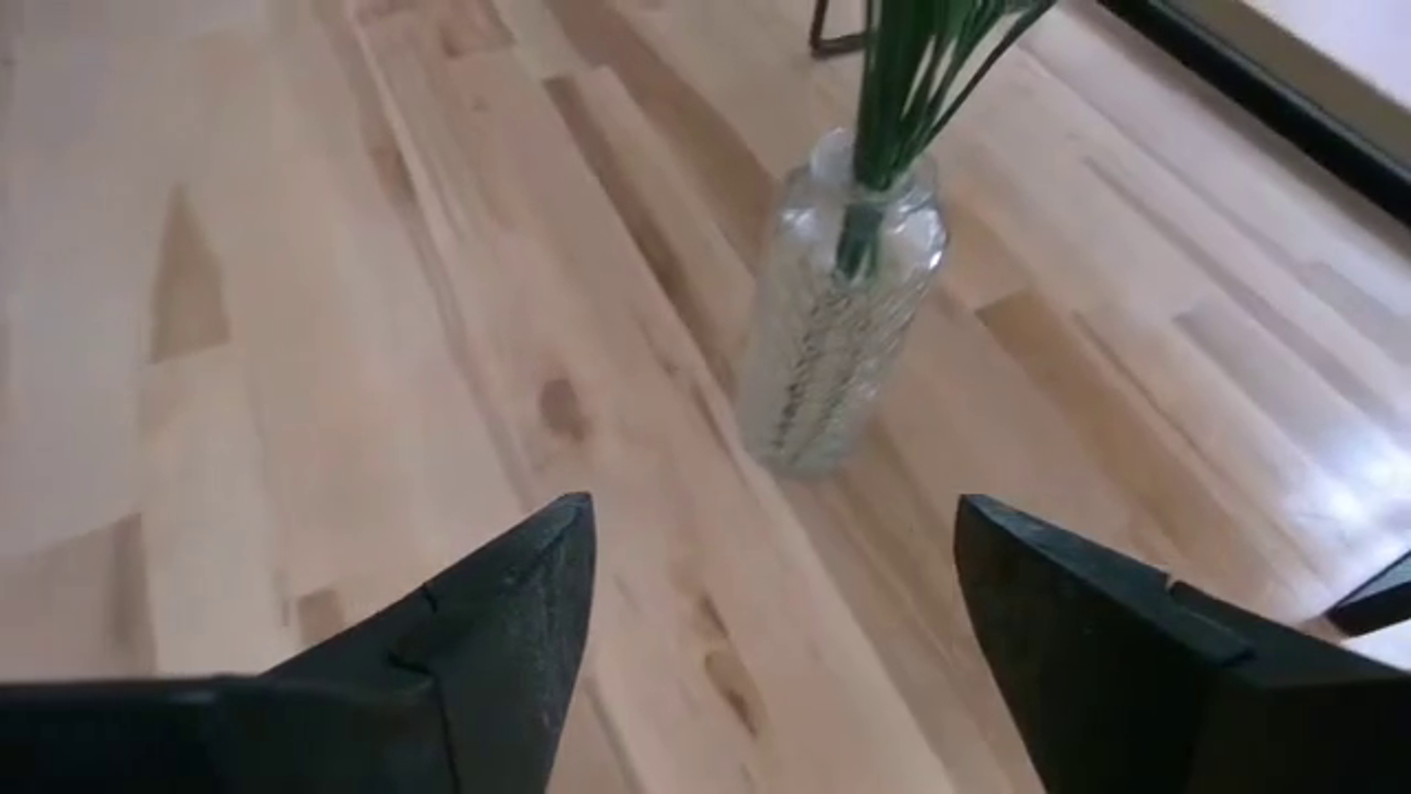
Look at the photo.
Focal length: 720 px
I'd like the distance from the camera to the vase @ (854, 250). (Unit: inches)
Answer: About 8.0 in.
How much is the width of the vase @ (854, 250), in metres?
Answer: About 0.049 m.
